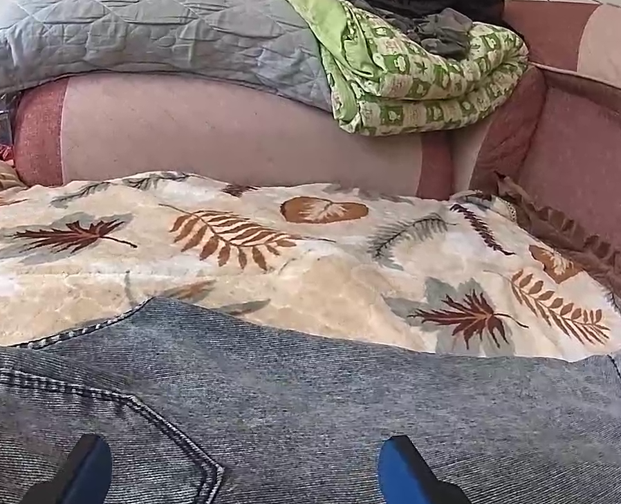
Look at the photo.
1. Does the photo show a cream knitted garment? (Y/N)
N
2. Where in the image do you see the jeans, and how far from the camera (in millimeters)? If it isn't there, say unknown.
x=245, y=477, 155 mm
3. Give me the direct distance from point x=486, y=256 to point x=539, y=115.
around 527 mm
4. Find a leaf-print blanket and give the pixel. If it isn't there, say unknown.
x=245, y=242
